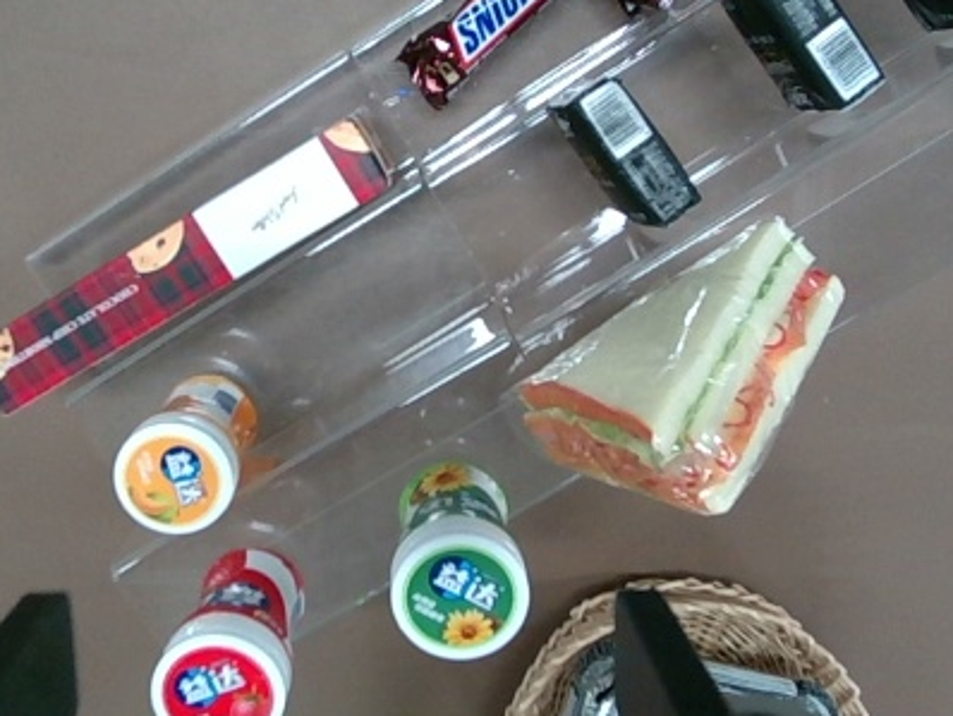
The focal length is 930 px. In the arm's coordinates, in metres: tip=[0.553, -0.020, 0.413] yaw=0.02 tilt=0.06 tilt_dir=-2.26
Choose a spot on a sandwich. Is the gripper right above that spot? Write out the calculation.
Sandwich: at (688, 377)
Going straight down, the gripper lands at: (423, 251)
Offset right in the picture ≈ 0.103 m
Offset up in the picture ≈ -0.015 m
Picture right, in the arm's axes = (cos(yaw), sin(yaw)) = (cos(0.02), sin(0.02)) = (1.000, 0.020)
Picture up, in the arm's axes = (-sin(yaw), cos(yaw)) = (-0.020, 1.000)
Move = offset right × picture right + offset up × picture up = 0.103 × (1.000, 0.020) + (-0.015) × (-0.020, 1.000) = (0.103, -0.013) m
Target = tip + move = (0.553, -0.020) + (0.103, -0.013) = (0.656, -0.033) m
Length of the move = √(0.103² + (-0.013)²) = 0.104 m
Lined up (within 0.02 m)? 0.104 ≥ 0.02, so no
